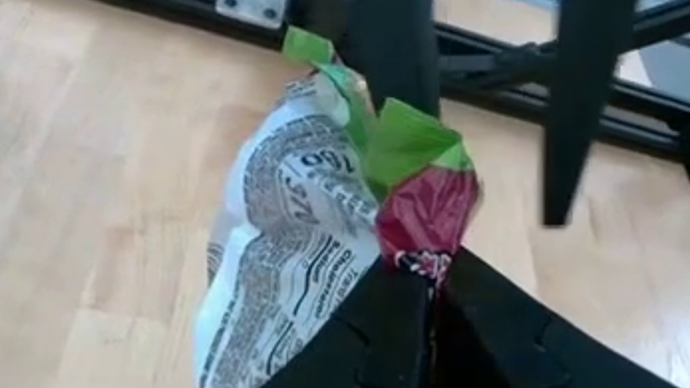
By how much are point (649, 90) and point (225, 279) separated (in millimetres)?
567

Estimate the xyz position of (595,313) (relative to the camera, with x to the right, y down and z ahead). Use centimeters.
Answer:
(17.3, 8.2, 44.9)

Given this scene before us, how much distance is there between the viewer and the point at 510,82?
1.683 feet

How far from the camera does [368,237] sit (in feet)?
0.36

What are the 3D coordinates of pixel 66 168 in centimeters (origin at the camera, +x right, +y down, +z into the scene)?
(-16.3, -1.6, 37.9)

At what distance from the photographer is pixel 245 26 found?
1.569ft

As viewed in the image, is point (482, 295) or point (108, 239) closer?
point (482, 295)

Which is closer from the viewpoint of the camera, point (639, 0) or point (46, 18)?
point (639, 0)

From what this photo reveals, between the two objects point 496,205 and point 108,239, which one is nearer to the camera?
point 108,239

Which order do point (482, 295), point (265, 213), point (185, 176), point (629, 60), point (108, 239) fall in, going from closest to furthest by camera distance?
point (482, 295) < point (265, 213) < point (108, 239) < point (185, 176) < point (629, 60)

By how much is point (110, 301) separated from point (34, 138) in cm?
11.5

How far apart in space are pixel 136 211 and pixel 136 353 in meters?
0.08

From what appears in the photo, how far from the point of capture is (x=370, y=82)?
108 millimetres

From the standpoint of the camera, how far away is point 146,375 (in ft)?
1.08

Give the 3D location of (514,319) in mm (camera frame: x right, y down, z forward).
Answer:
(19, 14, 75)

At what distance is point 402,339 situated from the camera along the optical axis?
0.07 metres

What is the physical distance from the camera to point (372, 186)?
0.12m

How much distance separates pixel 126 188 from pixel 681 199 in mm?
454

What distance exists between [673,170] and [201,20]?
1.410 feet

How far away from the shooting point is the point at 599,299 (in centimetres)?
45.7

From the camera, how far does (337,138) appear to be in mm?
127

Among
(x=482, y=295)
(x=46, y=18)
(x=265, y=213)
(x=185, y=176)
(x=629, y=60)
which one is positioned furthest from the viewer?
(x=629, y=60)

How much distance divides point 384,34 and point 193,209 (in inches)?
11.96
